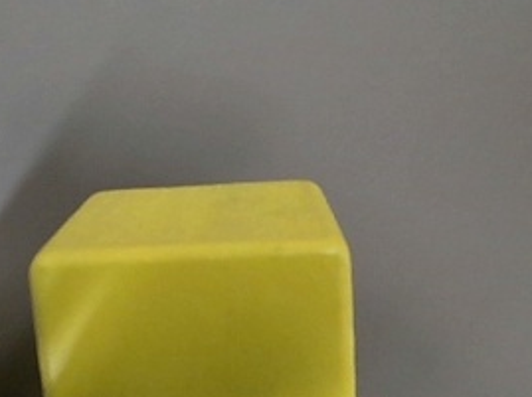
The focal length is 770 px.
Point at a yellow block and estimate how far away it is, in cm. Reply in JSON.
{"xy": [194, 305], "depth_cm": 11.4}
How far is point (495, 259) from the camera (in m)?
0.446
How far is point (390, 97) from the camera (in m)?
0.411
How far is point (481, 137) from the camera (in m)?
0.424
